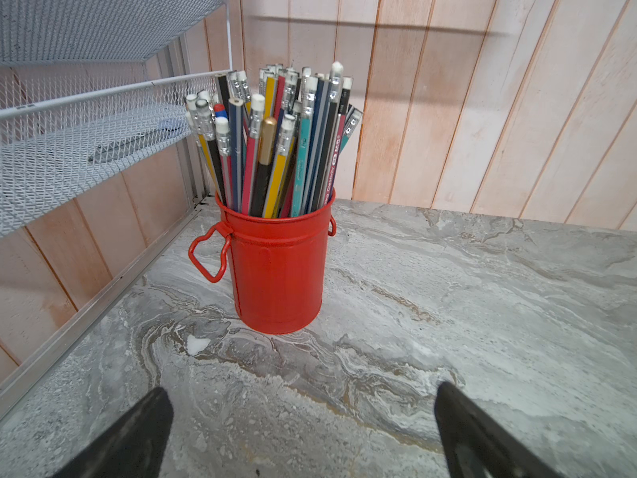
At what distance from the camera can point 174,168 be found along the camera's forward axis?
1.217ft

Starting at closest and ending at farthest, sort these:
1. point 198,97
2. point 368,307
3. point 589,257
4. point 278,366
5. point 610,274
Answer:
1. point 198,97
2. point 278,366
3. point 368,307
4. point 610,274
5. point 589,257

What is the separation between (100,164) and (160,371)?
15.2 centimetres

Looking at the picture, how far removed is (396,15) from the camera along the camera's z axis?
1.166ft

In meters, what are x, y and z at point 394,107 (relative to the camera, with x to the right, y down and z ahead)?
(0.111, -0.181, 0.408)

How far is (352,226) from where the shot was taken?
1.285 feet

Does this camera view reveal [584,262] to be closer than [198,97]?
No

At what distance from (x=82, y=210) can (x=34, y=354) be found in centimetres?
12.5

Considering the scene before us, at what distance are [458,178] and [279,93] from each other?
1.229 feet

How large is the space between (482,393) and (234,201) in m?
0.232

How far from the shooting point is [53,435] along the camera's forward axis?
16.5 cm

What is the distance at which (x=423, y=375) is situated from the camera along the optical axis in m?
0.222

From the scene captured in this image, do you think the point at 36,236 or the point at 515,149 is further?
the point at 515,149

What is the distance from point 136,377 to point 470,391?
0.860 ft

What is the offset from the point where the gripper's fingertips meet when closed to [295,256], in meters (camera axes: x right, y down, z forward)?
(-0.012, -0.040, 0.105)

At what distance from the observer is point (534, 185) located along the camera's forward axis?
43.3 centimetres

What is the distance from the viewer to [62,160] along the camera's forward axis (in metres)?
0.161

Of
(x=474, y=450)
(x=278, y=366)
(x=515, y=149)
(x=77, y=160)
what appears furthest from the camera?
(x=515, y=149)

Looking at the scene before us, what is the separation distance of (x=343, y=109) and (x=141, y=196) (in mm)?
274

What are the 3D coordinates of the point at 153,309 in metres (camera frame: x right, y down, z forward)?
(-0.162, 0.065, 0.251)

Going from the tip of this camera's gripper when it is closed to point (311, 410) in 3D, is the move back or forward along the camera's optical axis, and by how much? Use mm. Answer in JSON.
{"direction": "forward", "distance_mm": 99}

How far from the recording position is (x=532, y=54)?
1.191 ft

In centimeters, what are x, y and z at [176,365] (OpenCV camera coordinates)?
(-11.5, 9.7, 20.9)

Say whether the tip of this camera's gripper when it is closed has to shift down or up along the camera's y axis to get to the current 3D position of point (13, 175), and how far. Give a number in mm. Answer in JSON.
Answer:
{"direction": "up", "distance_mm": 86}

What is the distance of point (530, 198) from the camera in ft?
1.452

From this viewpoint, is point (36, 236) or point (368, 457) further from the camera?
point (36, 236)

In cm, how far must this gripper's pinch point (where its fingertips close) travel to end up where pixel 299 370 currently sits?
13.1
